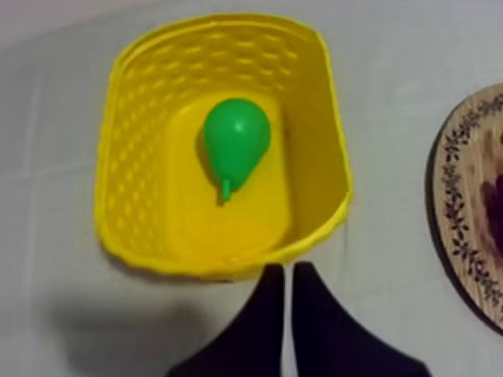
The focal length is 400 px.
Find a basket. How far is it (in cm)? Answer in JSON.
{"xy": [132, 148], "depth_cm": 34.8}
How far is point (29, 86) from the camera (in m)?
0.46
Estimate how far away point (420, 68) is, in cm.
46.0
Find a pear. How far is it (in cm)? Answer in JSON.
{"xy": [234, 138], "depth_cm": 35.6}
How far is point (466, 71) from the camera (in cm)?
45.8
